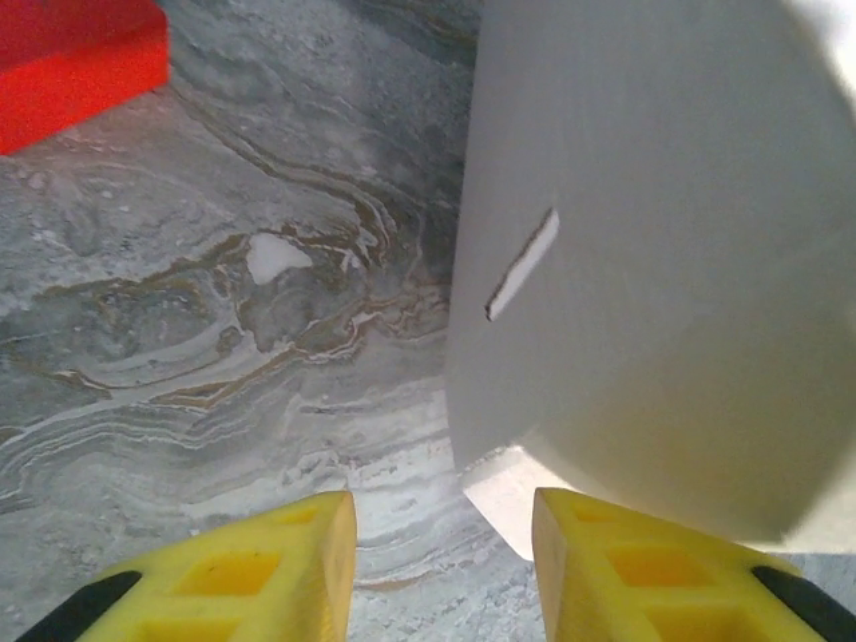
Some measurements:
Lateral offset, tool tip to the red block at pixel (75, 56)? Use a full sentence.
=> The left-right offset of the red block at pixel (75, 56) with respect to the end effector is 11 centimetres left.
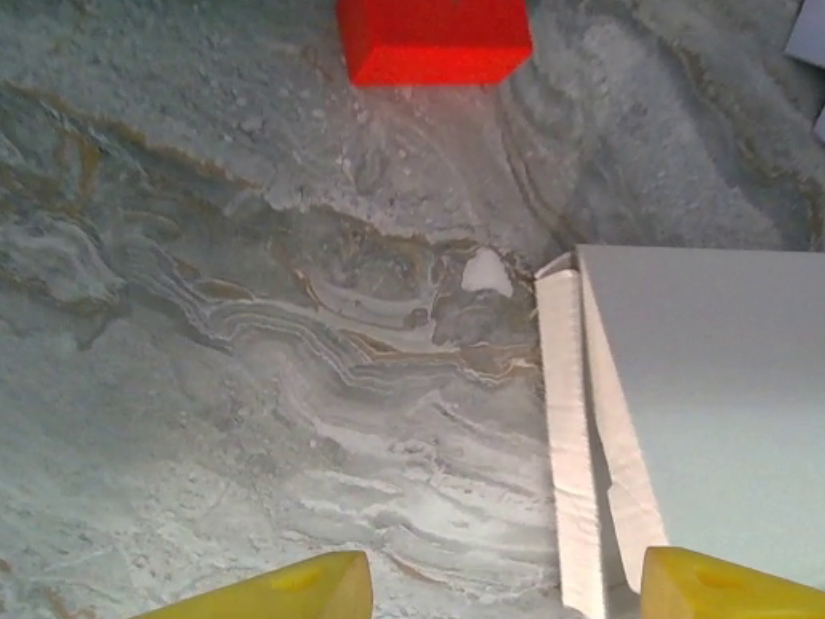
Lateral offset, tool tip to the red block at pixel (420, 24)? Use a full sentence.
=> The left-right offset of the red block at pixel (420, 24) with respect to the end effector is 3 centimetres left.
